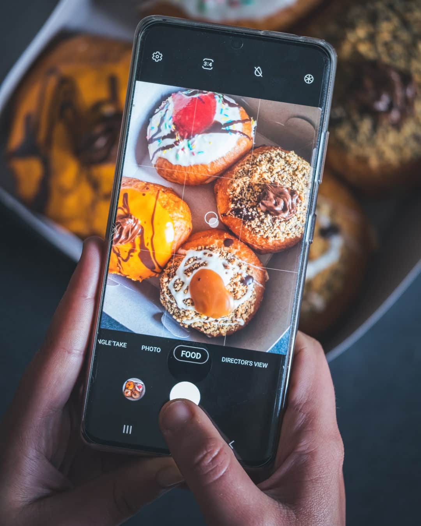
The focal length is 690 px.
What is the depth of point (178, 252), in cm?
25.7
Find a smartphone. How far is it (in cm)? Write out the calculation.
Position in the image: (207, 234)
Edge pixels: (167, 452), (243, 29)
Size in pixels = √((243 - 167)² + (452 - 29)²) = 430 px
Physical size ≈ 16.0 cm
Distance from the camera = focal length · physical size / size in pixels = 690 · 16.0 / 430 = 25.7 cm
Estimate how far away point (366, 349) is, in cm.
38.5
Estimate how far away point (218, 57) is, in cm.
25.7
